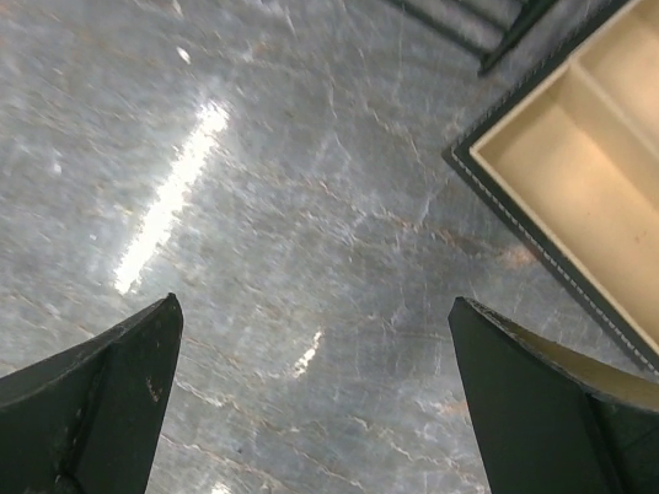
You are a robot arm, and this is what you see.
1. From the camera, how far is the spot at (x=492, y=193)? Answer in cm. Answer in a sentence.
From the viewpoint of this photo, the spot at (x=492, y=193) is 23.2 centimetres away.
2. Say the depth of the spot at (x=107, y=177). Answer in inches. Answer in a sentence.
From where the picture was taken, the spot at (x=107, y=177) is about 11.7 inches away.
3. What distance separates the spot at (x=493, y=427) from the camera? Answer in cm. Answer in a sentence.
Measured from the camera, the spot at (x=493, y=427) is 11.7 centimetres away.
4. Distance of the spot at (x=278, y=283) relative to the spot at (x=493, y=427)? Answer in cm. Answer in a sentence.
The direct distance between the spot at (x=493, y=427) and the spot at (x=278, y=283) works out to 19.5 centimetres.
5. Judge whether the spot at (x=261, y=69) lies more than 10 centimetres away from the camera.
yep
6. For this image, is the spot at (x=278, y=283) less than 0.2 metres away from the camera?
nope
